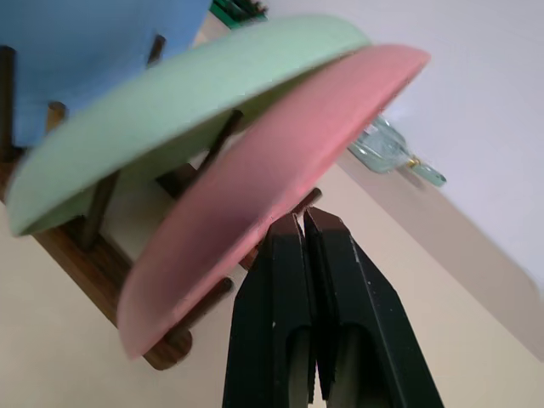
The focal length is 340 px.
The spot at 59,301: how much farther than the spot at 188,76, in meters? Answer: Around 0.086 m, I think.
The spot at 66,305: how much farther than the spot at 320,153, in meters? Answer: Around 0.091 m, I think.
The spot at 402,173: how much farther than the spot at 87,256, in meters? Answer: Around 0.373 m, I think.
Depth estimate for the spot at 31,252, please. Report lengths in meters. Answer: 0.199 m from the camera.
